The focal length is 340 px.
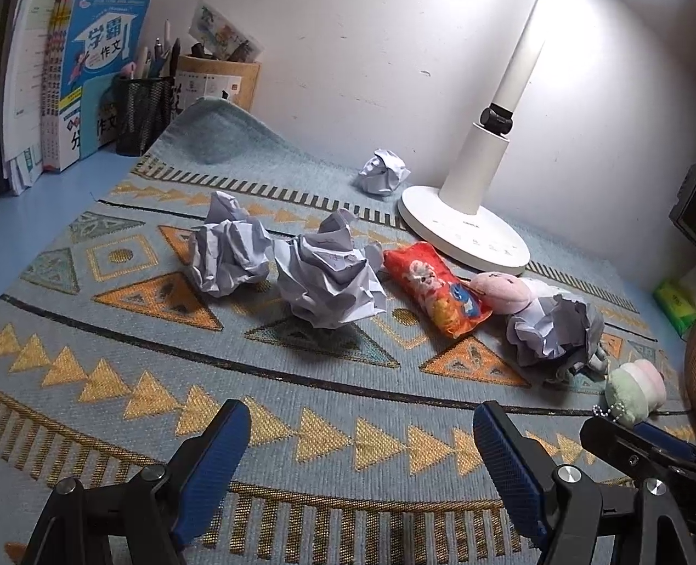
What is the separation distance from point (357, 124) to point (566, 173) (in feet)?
0.957

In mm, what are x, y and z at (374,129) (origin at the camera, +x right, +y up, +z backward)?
(30, 183, -372)

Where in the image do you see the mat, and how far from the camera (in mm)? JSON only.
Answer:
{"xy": [89, 387], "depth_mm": 115}

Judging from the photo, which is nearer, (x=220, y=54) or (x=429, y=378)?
(x=429, y=378)

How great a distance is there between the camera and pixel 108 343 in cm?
13.7

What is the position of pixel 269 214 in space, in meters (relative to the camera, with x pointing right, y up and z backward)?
(-0.064, 0.057, -0.269)

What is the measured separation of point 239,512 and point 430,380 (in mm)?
121

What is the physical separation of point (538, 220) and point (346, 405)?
41.6 cm

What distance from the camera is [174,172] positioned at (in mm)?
292

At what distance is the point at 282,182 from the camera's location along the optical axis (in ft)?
1.063

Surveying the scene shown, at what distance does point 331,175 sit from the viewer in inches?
14.51

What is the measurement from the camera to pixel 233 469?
0.294 feet

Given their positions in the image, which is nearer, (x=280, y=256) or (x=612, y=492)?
(x=612, y=492)

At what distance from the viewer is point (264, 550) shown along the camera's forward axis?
0.294 feet

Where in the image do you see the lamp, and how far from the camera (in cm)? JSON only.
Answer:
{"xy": [464, 222], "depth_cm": 33.1}

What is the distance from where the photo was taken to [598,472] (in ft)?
0.475

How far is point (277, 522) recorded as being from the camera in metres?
0.100

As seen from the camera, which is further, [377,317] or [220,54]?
[220,54]

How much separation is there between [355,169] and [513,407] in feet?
1.054
